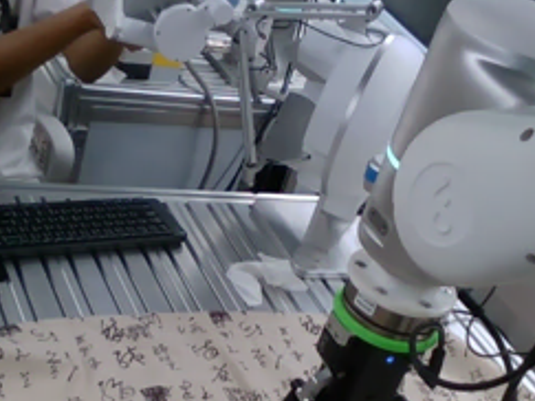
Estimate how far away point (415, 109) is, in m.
0.701
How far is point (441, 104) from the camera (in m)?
0.676
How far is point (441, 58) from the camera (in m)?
0.674
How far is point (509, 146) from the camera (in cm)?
52.0
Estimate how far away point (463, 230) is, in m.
0.544
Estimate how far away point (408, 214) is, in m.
0.575
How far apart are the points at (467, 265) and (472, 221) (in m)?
0.026
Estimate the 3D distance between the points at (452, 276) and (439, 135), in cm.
7.9
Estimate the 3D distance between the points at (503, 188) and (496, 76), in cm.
13.9
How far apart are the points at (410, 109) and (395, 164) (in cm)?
4.2
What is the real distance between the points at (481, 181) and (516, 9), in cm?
16.2
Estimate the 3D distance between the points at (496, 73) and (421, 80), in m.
0.076
